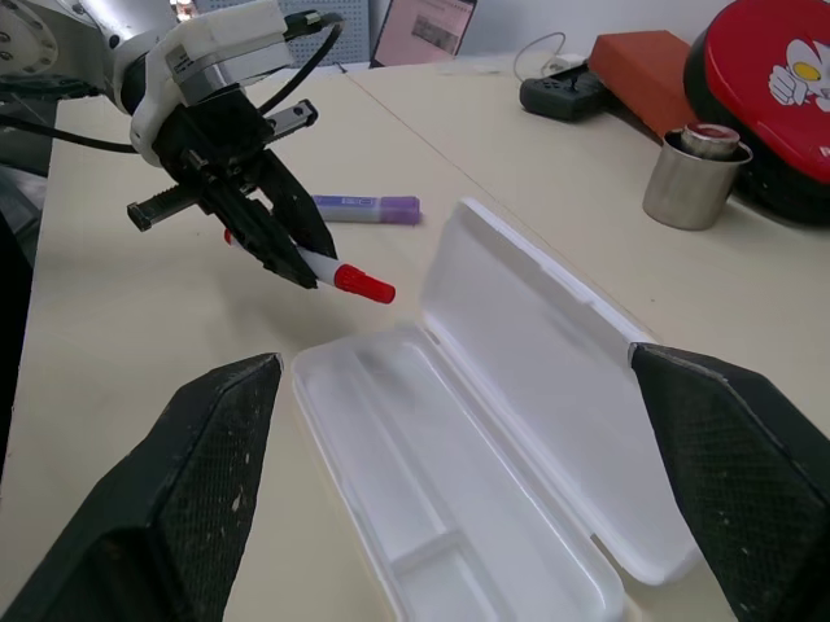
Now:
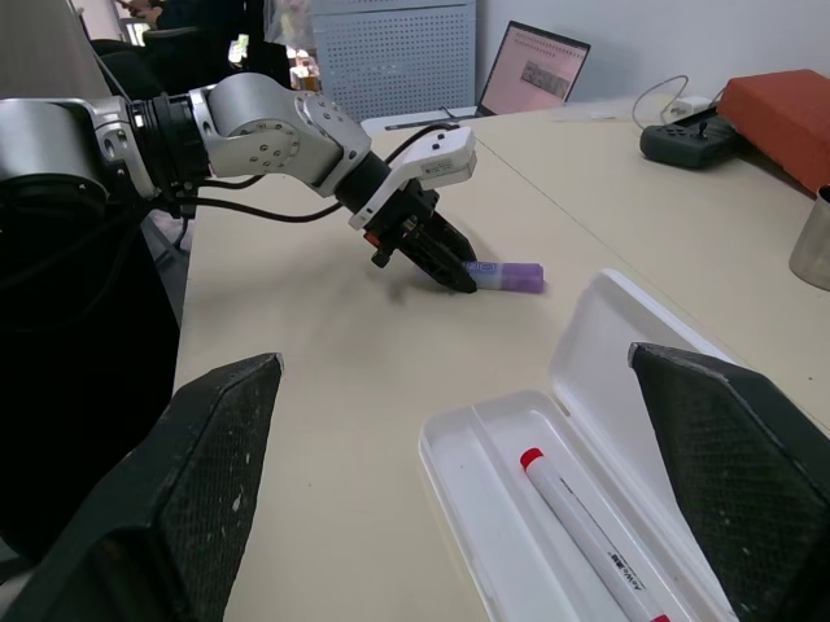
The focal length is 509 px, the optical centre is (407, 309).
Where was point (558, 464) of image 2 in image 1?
[431, 393]
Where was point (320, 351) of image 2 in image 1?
[192, 299]
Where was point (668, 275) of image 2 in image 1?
[539, 217]
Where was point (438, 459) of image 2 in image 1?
[312, 394]
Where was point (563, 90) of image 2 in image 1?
[452, 45]
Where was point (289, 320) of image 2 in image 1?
[158, 270]
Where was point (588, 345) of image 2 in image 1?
[452, 275]
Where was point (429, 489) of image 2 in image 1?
[303, 423]
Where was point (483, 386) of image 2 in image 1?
[359, 325]
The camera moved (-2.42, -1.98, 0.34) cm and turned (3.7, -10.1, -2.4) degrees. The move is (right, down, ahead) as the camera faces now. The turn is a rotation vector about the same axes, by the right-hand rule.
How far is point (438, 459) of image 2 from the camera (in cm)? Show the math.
Match in image 1: (312, 394)
Lens distortion: small
With the camera's turn undone = (312, 394) rotated by (-3.7, 10.1, 2.4) degrees = (398, 424)
Parallax in x = 398 − 438 = -40 px
Pixels from centre = 398 − 407 = -9 px
Depth = (focal length × move right − pixels from centre × move ahead) ÷ parallax = (509 × (-2.42) − (-9) × 0.34) ÷ (-40) = (-1231.78 − (-3.06)) ÷ (-40) = -1228.72 ÷ (-40) = 30.7 cm
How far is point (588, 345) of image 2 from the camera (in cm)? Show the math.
Match in image 1: (452, 275)
Lens distortion: small
With the camera's turn undone = (452, 275) rotated by (-3.7, 10.1, 2.4) degrees = (545, 311)
Parallax in x = 545 − 588 = -43 px
Pixels from centre = 545 − 407 = 138 px
Depth = (focal length × move right − pixels from centre × move ahead) ÷ parallax = (509 × (-2.42) − 138 × 0.34) ÷ (-43) = (-1231.78 − 46.92) ÷ (-43) = -1278.7 ÷ (-43) = 29.7 cm
